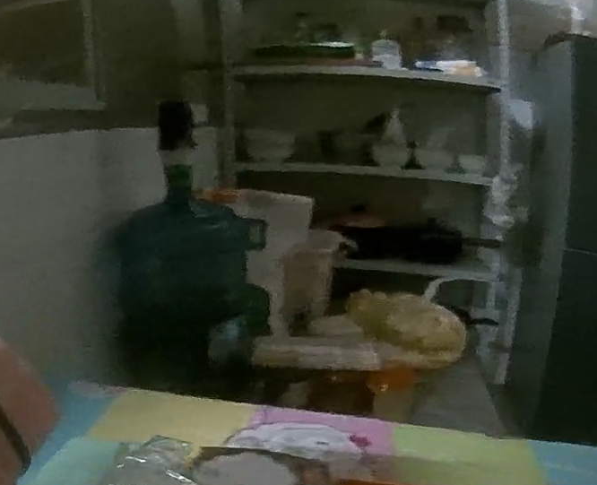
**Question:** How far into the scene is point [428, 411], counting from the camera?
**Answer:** ~1074 mm

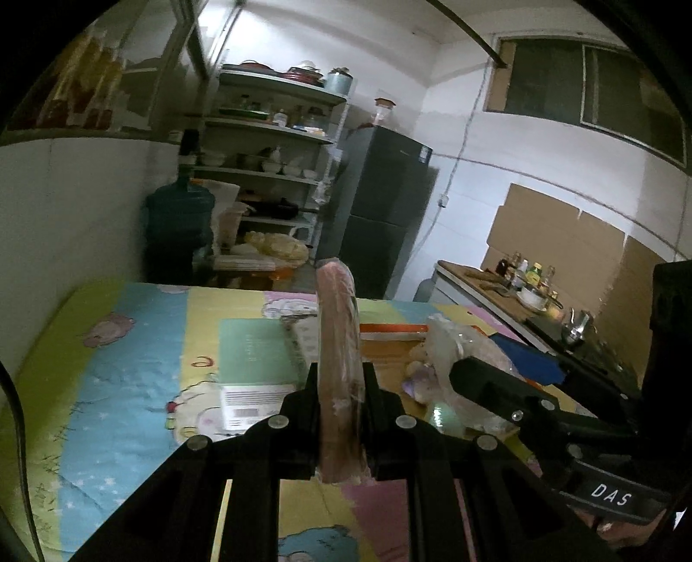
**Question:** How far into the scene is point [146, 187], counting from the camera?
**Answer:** ~653 mm

